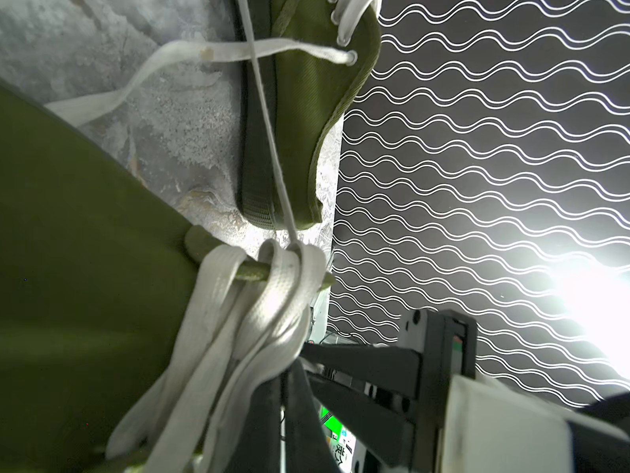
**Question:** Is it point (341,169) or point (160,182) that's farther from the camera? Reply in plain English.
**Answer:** Point (341,169) lies farther out.

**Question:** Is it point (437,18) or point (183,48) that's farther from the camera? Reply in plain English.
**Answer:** Point (437,18) lies farther out.

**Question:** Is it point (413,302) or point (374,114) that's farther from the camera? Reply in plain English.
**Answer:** Point (413,302) lies farther out.

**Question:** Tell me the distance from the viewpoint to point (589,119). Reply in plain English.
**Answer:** Roughly 480 mm.

